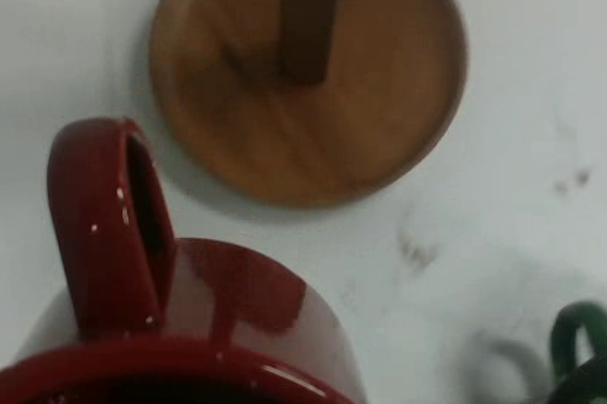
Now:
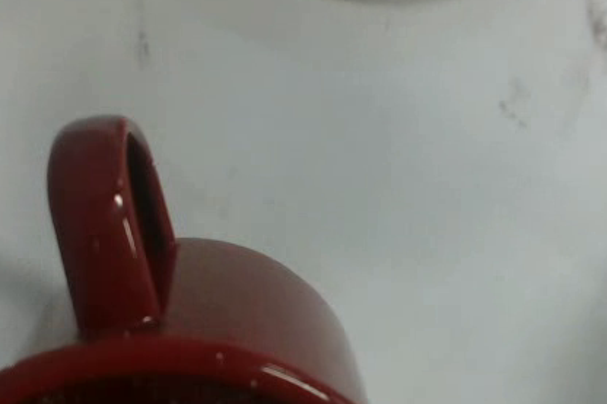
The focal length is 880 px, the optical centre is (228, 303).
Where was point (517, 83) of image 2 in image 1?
[352, 282]
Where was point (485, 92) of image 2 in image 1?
[331, 286]
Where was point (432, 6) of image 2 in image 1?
[297, 229]
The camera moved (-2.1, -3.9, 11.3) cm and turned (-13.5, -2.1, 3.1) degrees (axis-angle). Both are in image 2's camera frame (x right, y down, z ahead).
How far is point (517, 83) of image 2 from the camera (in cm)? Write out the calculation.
Same point in image 1: (352, 282)
Lens distortion: small
Corrected for the turn = (352, 282) rotated by (13.5, 2.1, -3.1) degrees = (383, 61)
Shift in x = 383 - 517 = -134 px
Pixels from centre = 383 - 228 = 155 px
Depth = (focal length * move right - pixels from centre * move ahead) / shift = (880 * (-2.1) - 155 * 11.3) / (-134) = (-1848 - 1751.5) / (-134) = -3599.5 / (-134) = 26.9 cm
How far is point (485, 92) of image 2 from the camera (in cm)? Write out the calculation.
Same point in image 1: (331, 286)
Lens distortion: small
Corrected for the turn = (331, 286) rotated by (13.5, 2.1, -3.1) degrees = (361, 66)
Shift in x = 361 - 485 = -124 px
Pixels from centre = 361 - 228 = 133 px
Depth = (focal length * move right - pixels from centre * move ahead) / shift = (880 * (-2.1) - 133 * 11.3) / (-124) = (-1848 - 1502.9) / (-124) = -3350.9 / (-124) = 27.0 cm
